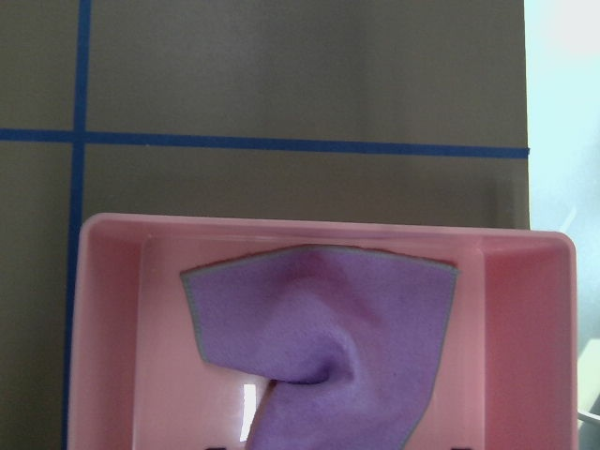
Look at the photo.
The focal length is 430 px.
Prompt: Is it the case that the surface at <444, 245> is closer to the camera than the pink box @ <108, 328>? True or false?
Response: false

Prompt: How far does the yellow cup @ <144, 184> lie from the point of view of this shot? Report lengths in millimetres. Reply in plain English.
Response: I don't see a yellow cup.

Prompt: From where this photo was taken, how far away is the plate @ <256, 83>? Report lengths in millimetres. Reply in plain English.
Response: This image doesn't seem to have a plate in it.

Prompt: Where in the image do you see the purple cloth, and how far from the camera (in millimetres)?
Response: <328, 319>, 329 mm

